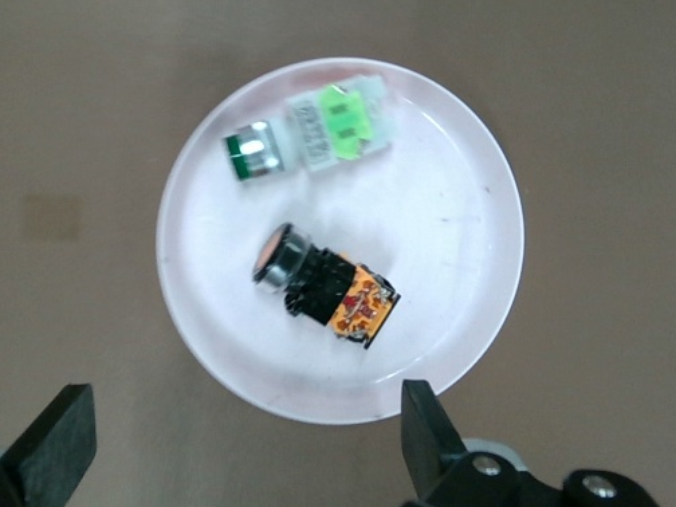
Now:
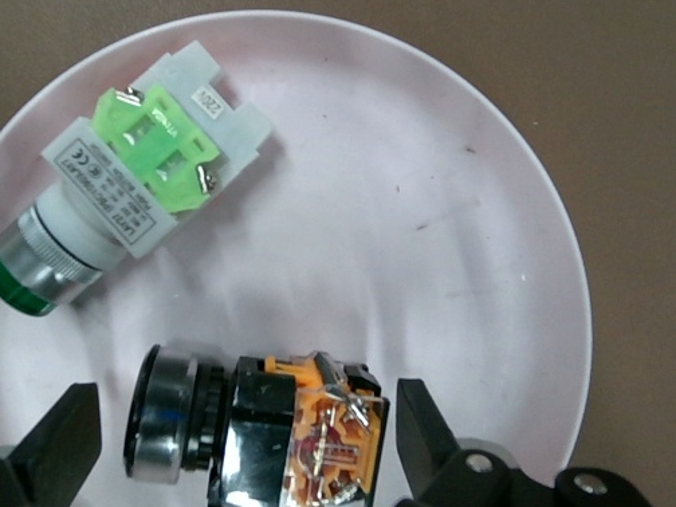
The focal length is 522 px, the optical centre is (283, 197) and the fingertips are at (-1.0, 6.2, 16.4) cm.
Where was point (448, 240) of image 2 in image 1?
[455, 234]
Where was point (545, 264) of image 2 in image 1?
[500, 266]
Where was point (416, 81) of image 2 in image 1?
[476, 142]
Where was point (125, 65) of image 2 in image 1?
[332, 71]
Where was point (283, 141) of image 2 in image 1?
[393, 144]
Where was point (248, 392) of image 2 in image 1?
[332, 263]
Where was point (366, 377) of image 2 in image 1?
[389, 283]
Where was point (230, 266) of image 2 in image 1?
[336, 198]
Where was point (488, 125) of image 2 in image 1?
[503, 180]
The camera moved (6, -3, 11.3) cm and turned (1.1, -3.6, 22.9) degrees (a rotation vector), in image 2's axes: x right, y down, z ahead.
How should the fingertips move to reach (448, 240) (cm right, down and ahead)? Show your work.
Match in image 1: (455, 234)
Lens distortion: small
Without the rotation = (455, 234) rotated by (-1.1, 3.6, -22.9) degrees = (494, 167)
Shift in y = 167 − 240 = -73 px
Pixels from centre = 167 − 197 = -30 px
Depth = (focal length × move down − pixels from centre × move ahead) / shift = (522 × (-3) − (-30) × 11.3) / (-73) = (-1566 − (-339)) / (-73) = -1227 / (-73) = 16.8 cm
Right of the camera = (x − centre x) × depth / focal length = (448 − 283) × 16.8 / 522 = 5.3 cm
Down from the camera = (y − centre y) × depth / focal length = (240 − 197) × 16.8 / 522 = 1.4 cm
Offset = (right, down, depth) − fingertips = (5.3, 1.4, 16.8) − (-1.0, 6.2, 16.4) = (6.3, -4.8, 0.4) cm
If I closed now, would that point be between the fingertips? no
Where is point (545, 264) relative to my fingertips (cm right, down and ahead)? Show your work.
Match in image 1: (500, 266)
Lens distortion: small
Without the rotation = (500, 266) rotated by (-1.1, 3.6, -22.9) degrees = (551, 179)
Shift in y = 179 − 264 = -85 px
Pixels from centre = 179 − 197 = -18 px
Depth = (focal length × move down − pixels from centre × move ahead) / shift = (522 × (-3) − (-18) × 11.3) / (-85) = (-1566 − (-203.4)) / (-85) = -1362.6 / (-85) = 16.0 cm
Right of the camera = (x − centre x) × depth / focal length = (545 − 283) × 16.0 / 522 = 8.0 cm
Down from the camera = (y − centre y) × depth / focal length = (264 − 197) × 16.0 / 522 = 2.1 cm
Offset = (right, down, depth) − fingertips = (8.0, 2.1, 16.0) − (-1.0, 6.2, 16.4) = (9.0, -4.1, -0.4) cm
If I closed now, would that point be between the fingertips? no
